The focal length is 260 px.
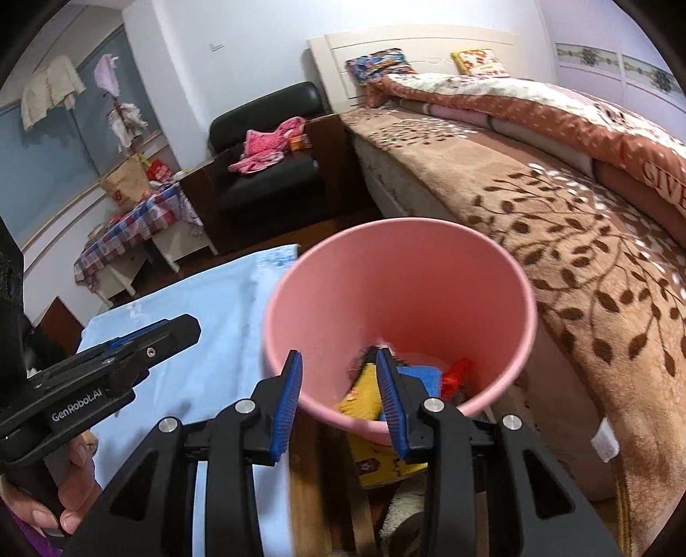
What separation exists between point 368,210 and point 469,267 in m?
1.166

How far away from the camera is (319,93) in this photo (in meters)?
1.370

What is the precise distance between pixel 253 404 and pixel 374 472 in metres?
0.311

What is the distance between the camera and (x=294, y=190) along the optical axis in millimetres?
1220

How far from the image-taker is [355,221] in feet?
4.238

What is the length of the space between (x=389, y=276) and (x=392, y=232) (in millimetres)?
55

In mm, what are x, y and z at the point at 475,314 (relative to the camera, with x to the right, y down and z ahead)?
(143, 24, 255)

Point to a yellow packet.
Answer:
[365,392]

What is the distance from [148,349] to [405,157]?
58.4cm

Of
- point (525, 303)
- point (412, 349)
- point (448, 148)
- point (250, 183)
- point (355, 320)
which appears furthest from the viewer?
point (250, 183)

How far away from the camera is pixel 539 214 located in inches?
9.59

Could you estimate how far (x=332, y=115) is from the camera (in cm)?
102.3

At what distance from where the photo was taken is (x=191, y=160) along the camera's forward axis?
1.553 m

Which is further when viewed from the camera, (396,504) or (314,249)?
(396,504)

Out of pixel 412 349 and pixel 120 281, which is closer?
pixel 412 349

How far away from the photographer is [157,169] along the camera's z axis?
154.9cm

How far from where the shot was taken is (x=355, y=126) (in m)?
0.986

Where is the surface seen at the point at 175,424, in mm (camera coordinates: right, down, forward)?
(-52, 42, 63)
